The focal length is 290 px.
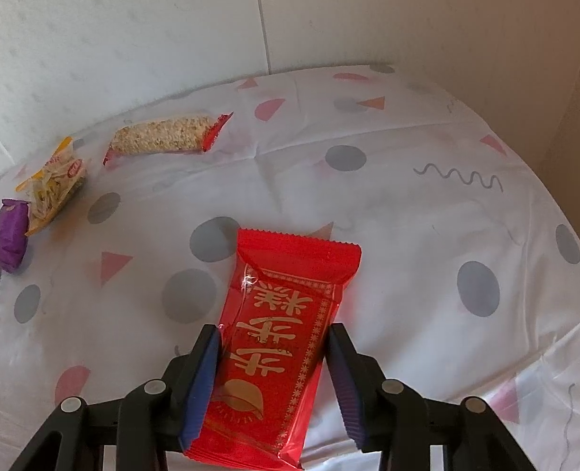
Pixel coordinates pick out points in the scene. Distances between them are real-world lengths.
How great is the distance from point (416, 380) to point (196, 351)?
93 millimetres

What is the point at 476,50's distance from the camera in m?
0.32

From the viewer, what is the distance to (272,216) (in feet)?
0.54

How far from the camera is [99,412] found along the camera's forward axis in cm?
5.8

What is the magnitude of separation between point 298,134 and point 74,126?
0.30 m

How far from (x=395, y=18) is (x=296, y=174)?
29.5 cm

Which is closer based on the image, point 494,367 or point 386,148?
point 494,367

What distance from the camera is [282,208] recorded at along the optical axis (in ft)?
0.55

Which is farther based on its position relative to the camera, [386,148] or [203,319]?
[386,148]

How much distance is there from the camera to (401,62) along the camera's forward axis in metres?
0.33

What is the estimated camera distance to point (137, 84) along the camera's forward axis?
274 millimetres

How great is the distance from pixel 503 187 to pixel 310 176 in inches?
5.78

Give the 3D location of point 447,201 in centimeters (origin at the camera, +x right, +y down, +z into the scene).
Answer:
(10.0, -2.3, 16.4)

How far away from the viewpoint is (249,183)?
18.3 centimetres

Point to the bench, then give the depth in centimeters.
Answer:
(421, 207), 16.2 centimeters

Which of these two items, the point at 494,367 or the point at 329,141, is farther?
the point at 329,141

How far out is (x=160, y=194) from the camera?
0.18 m

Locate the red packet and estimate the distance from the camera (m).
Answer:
(278, 349), 0.105 m

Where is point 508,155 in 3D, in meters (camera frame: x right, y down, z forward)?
(0.192, -0.072, 0.194)
